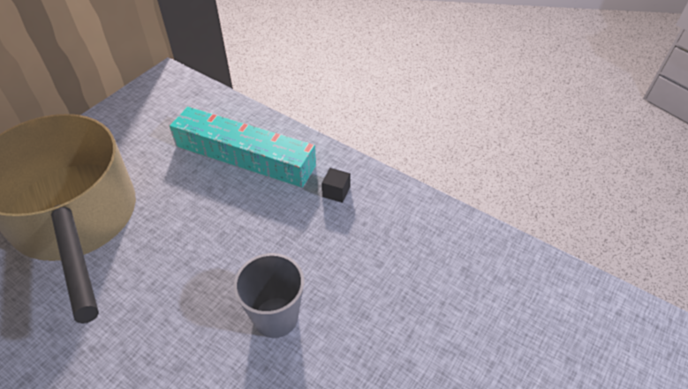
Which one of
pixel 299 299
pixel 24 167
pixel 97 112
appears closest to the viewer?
pixel 299 299

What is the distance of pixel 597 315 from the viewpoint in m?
0.63

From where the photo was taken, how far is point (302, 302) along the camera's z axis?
0.64 m

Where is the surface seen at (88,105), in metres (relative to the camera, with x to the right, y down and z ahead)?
(-0.404, -0.141, 0.858)

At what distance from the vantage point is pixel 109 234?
0.69 metres

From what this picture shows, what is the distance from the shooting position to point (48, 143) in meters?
0.74

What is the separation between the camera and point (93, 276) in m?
0.66

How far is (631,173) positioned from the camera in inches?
76.55

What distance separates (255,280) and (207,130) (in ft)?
0.87

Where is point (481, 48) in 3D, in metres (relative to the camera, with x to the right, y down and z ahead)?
(0.620, -0.660, 2.433)

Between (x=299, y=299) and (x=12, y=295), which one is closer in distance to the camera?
(x=299, y=299)

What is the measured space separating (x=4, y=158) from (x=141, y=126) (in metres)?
0.19

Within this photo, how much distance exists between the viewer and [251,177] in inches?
30.29

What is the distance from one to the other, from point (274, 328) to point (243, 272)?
0.228 ft

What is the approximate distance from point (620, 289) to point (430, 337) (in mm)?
245

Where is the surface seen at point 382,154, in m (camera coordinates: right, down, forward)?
(0.143, -0.147, 2.000)

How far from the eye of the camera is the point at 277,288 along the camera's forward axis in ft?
2.06

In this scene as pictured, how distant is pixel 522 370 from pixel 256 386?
0.29 m

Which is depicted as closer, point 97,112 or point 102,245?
point 102,245

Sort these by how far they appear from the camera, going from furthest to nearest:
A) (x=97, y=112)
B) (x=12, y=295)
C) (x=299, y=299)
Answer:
(x=97, y=112)
(x=12, y=295)
(x=299, y=299)

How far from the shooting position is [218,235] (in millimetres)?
705

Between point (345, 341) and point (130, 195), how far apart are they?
0.35 m

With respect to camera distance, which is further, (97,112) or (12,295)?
(97,112)
